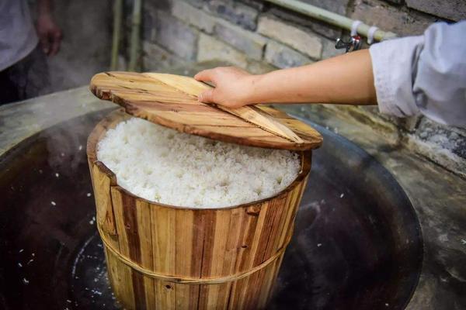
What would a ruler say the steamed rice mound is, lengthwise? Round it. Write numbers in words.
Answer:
thirty-three centimetres
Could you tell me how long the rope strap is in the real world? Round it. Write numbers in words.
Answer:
twenty-nine centimetres
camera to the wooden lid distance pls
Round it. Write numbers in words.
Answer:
ninety-four centimetres
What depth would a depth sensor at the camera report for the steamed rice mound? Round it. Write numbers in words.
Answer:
one hundred centimetres
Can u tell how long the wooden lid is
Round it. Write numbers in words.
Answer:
thirty-eight centimetres
